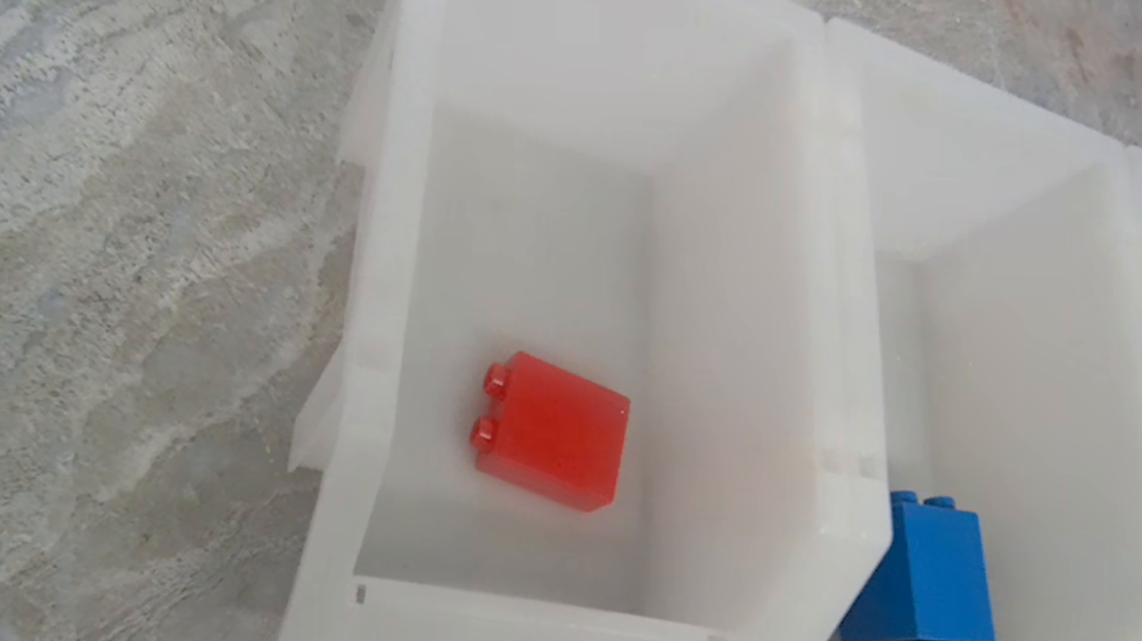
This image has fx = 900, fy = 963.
1. Is the binned red lego @ (554, 429) under 8 cm across? Answer yes or no.
Yes
2. Which side is the binned red lego @ (554, 429) on compared to the binned blue lego @ (926, 600) in the image, right or left?
Left
3. Compared with the binned red lego @ (554, 429), is the binned blue lego @ (926, 600) down or up in the picture?
Down
